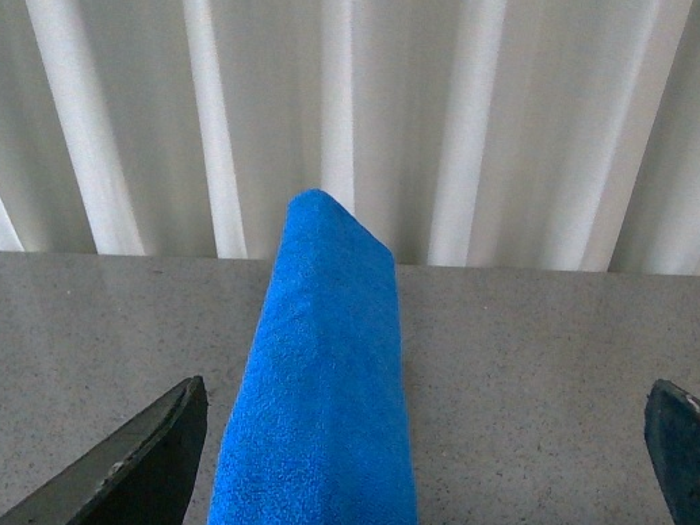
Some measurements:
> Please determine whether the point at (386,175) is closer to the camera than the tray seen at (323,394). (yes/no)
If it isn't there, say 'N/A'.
N/A
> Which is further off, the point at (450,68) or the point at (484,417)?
The point at (450,68)
